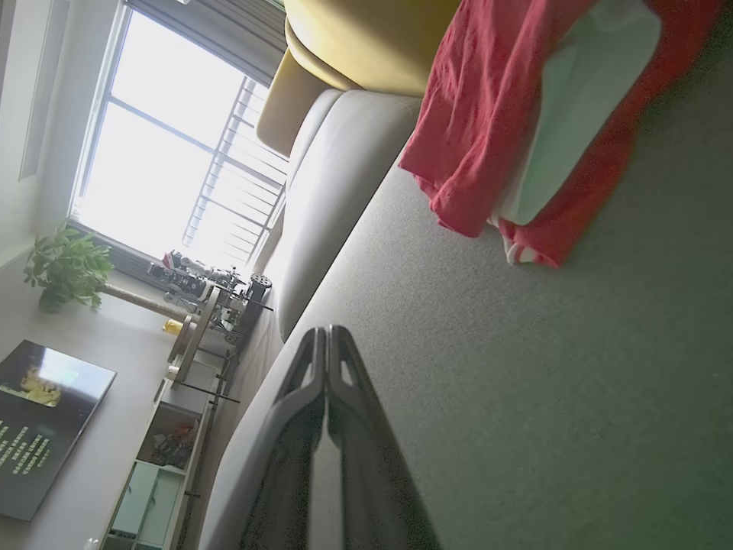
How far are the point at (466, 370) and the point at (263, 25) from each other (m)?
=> 3.88 meters
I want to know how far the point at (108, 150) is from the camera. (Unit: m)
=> 3.64 meters
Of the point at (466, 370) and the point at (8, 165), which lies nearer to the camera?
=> the point at (466, 370)
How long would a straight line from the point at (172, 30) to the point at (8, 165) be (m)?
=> 1.81 meters
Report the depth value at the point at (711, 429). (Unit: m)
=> 0.13 meters
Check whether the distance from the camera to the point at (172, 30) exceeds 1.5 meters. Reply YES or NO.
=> YES
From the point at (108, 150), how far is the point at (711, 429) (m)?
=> 4.65 meters
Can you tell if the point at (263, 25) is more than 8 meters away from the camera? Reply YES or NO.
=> NO
